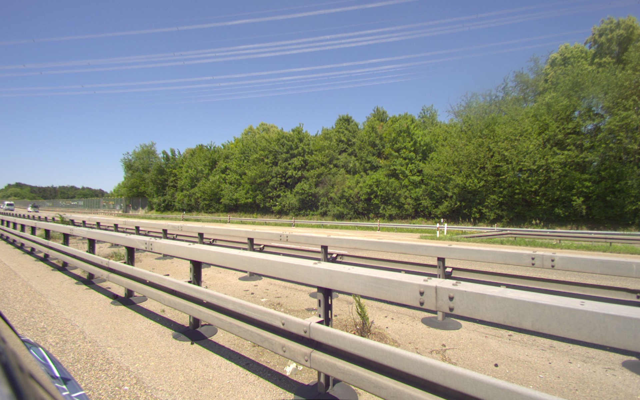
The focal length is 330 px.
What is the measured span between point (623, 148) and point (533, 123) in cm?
677

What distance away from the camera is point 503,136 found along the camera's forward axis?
28.9 meters

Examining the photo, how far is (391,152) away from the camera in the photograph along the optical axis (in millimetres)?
36746

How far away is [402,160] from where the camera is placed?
35.4 meters

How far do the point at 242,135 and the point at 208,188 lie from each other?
19.8 metres

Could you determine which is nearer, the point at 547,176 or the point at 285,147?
the point at 547,176

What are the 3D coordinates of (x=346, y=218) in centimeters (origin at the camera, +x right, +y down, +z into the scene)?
(362, 219, 3839)

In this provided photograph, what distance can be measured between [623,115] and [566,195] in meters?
6.58

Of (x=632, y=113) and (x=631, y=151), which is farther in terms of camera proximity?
(x=631, y=151)

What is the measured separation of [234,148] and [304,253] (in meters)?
47.9

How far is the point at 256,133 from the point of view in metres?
65.8

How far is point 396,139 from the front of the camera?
37353 mm

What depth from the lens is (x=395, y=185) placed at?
34.8 metres

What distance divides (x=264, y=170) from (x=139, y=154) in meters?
36.8

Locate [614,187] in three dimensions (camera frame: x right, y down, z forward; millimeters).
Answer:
(22627, -818, 25094)

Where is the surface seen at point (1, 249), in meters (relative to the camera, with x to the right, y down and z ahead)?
(-10.88, 1.71, 11.52)

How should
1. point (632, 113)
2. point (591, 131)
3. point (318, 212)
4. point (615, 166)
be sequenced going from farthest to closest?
point (318, 212) > point (591, 131) > point (615, 166) > point (632, 113)

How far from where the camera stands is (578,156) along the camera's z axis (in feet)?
84.9

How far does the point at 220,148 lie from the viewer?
57603 mm

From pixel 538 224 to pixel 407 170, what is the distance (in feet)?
43.8

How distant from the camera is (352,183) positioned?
130 feet

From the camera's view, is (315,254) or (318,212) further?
(318,212)

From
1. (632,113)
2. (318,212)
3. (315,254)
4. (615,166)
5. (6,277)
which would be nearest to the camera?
(6,277)
